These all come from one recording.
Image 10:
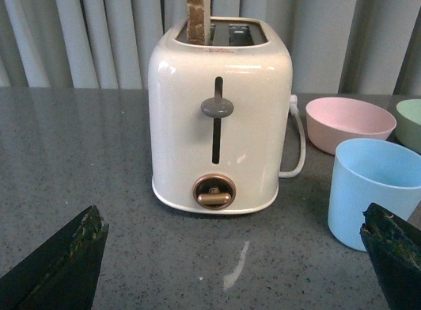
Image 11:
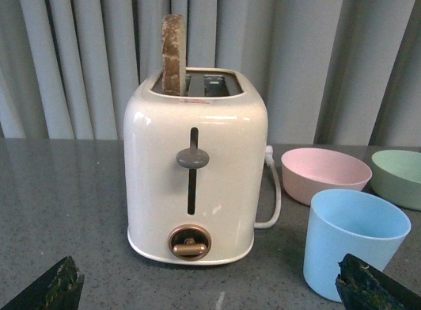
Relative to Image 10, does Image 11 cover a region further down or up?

up

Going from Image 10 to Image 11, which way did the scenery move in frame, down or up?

down

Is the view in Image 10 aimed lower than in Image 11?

yes

